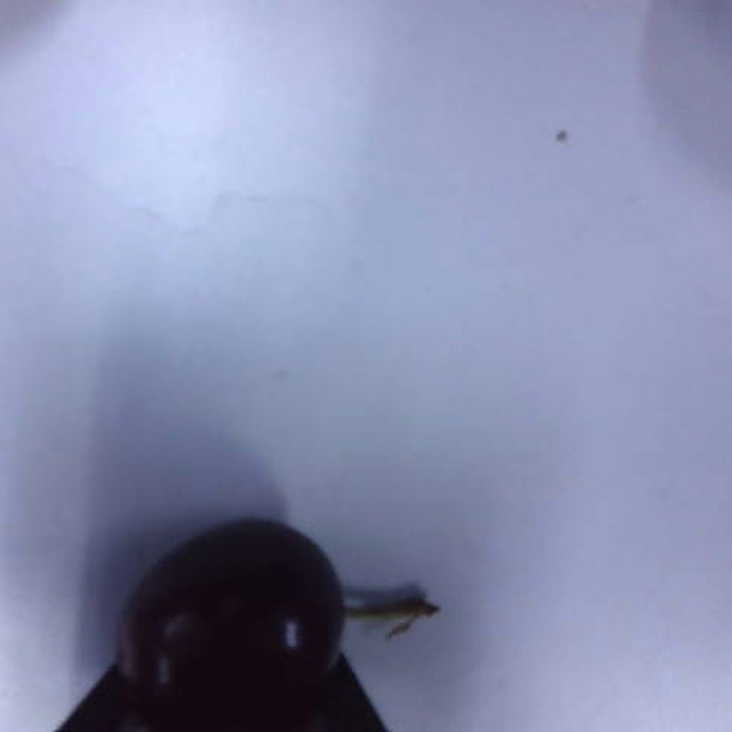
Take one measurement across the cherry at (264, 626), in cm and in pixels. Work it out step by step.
Physical size: about 2.6 cm
Endpoints: (122, 626), (342, 626)
Size in the image = 342 - 122 = 220 px
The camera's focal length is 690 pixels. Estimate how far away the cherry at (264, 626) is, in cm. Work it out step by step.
Distance from the camera = focal length * physical size / size in the image = 690 * 2.6 / 220 = 8.2 cm
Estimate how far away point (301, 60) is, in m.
0.09
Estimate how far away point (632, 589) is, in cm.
10.6
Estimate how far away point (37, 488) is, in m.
0.10
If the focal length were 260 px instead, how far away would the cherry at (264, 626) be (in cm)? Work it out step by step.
Distance from the camera = focal length * physical size / size in the image = 260 * 2.6 / 220 = 3.1 cm
